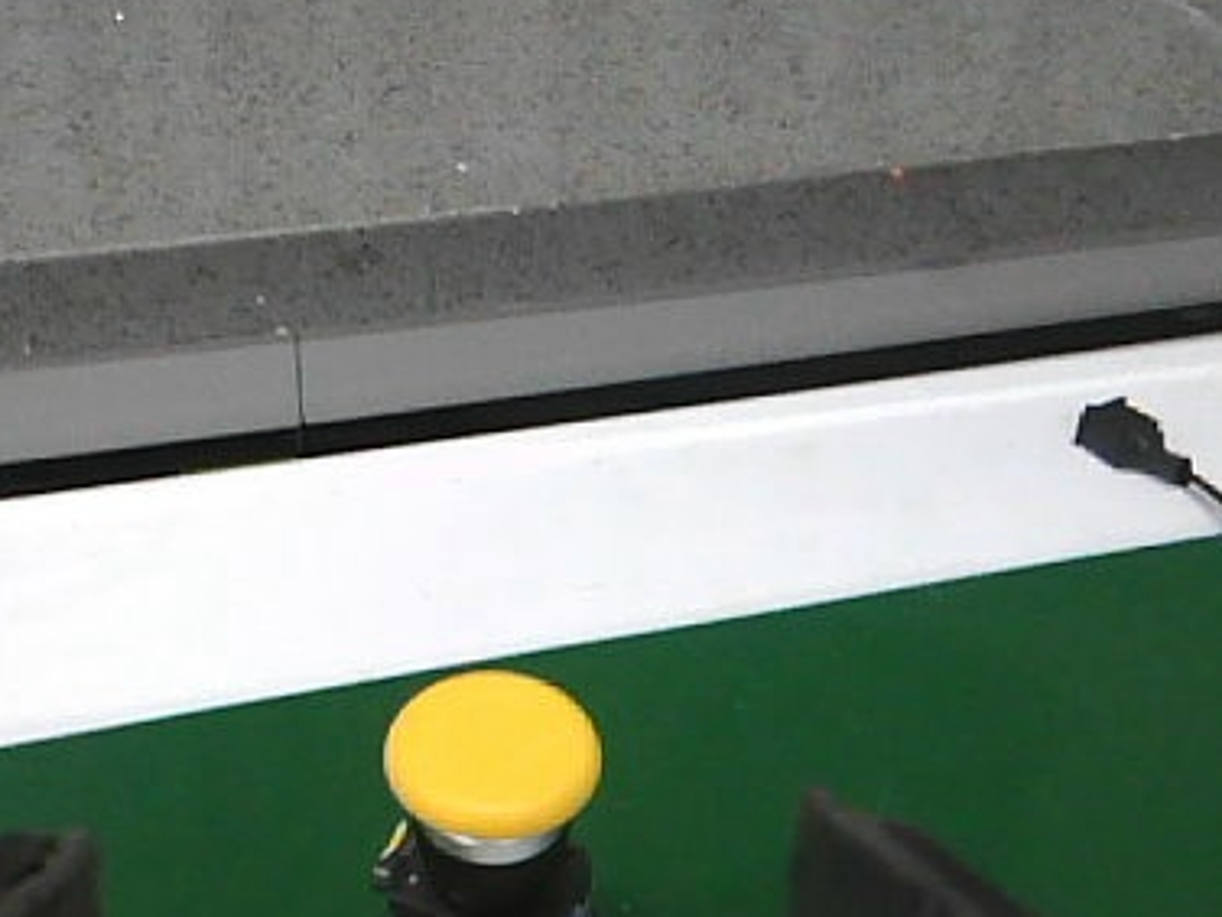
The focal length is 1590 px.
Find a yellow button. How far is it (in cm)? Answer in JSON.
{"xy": [489, 752], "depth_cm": 27.1}
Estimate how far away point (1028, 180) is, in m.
0.559
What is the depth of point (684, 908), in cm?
34.5
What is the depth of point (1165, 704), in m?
0.388
